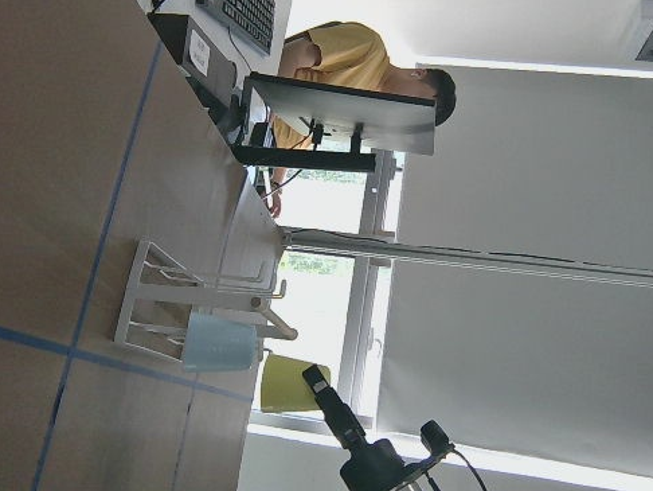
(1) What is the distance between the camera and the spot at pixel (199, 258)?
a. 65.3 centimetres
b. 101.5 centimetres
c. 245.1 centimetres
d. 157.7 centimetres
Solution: b
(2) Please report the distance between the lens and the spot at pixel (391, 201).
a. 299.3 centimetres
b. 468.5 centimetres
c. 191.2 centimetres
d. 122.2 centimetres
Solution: a
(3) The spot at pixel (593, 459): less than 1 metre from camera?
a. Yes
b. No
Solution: b
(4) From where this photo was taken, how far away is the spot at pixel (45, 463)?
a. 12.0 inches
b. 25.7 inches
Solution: b
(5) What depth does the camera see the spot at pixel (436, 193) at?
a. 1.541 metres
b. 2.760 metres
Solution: b
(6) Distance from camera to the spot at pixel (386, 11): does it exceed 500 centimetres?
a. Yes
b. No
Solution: b
